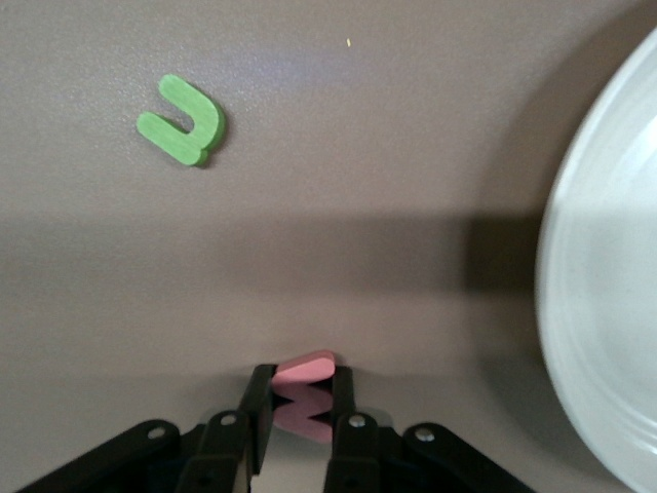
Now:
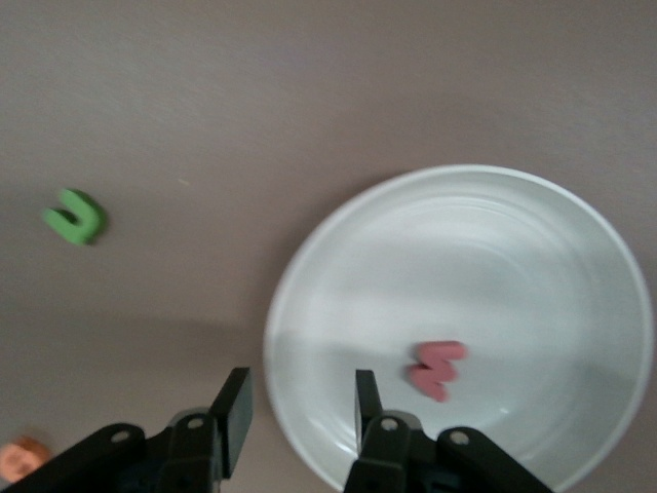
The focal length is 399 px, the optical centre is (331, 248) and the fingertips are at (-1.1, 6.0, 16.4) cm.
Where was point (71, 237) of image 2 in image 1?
[180, 154]
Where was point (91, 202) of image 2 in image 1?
[207, 94]
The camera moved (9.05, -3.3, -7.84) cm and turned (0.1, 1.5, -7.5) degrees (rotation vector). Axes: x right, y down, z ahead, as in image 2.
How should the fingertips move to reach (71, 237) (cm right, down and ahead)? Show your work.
Same point in image 1: (180, 154)
Lens distortion: small
With the camera's turn undone = (180, 154) rotated by (-0.1, -1.5, 7.5) degrees = (182, 134)
Parallax in x = 182 - 71 = 111 px
Pixels from centre = 182 - 331 = -149 px
Depth = (focal length * move right - pixels from centre * move ahead) / parallax = (399 * 9.05 - (-149) * (-7.84)) / 111 = (3610.95 - 1168.16) / 111 = 2442.79 / 111 = 22.0 cm
Right of the camera: about -14.5 cm
Down from the camera: about -0.6 cm
From the fingertips = (right, down, depth) - fingertips = (-14.5, -0.6, 22.0) - (-1.1, 6.0, 16.4) = (-13.4, -6.6, 5.6) cm
Is that point where the fingertips would close? no
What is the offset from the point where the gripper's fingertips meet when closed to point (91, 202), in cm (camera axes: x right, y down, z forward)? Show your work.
Same point in image 1: (207, 94)
Lens distortion: small
With the camera's turn undone = (207, 94) rotated by (-0.1, -1.5, 7.5) degrees = (217, 78)
Parallax in x = 217 - 91 = 126 px
Pixels from centre = 217 - 331 = -114 px
Depth = (focal length * move right - pixels from centre * move ahead) / parallax = (399 * 9.05 - (-114) * (-7.84)) / 126 = (3610.95 - 893.76) / 126 = 2717.19 / 126 = 21.6 cm
Right of the camera = (x - centre x) * depth / focal length = (91 - 331) * 21.6 / 399 = -13.0 cm
Down from the camera = (y - centre y) * depth / focal length = (202 - 248) * 21.6 / 399 = -2.5 cm
From the fingertips = (right, down, depth) - fingertips = (-13.0, -2.5, 21.6) - (-1.1, 6.0, 16.4) = (-11.9, -8.5, 5.2) cm
Is that point where the fingertips would close? no
